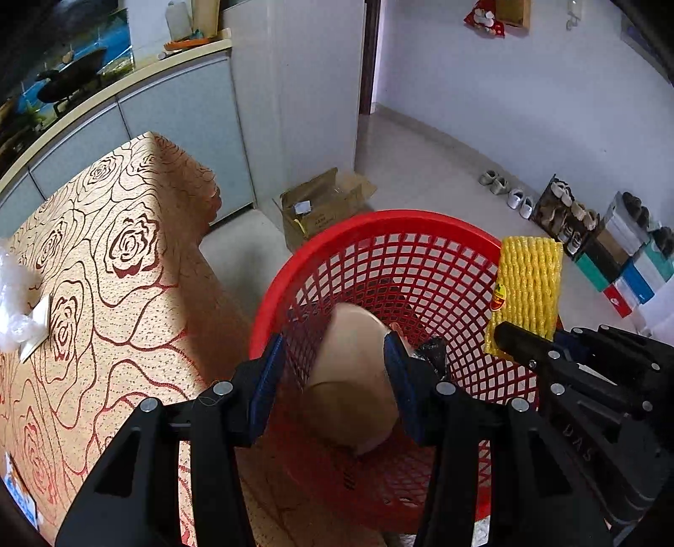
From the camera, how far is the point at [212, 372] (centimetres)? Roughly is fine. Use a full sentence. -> From where the picture was taken, the point at [212, 372] is about 12 cm away.
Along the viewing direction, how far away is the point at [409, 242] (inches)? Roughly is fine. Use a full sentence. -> The point at [409, 242] sits 8 in from the camera.
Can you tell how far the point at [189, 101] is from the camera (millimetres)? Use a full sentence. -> From the viewpoint of this photo, the point at [189, 101] is 579 mm away.
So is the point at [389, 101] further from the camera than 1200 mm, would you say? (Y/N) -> Y
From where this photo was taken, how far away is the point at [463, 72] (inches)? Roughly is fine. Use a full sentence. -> The distance between the lens and the point at [463, 72] is 44 in.
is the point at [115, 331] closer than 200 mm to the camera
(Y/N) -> Y
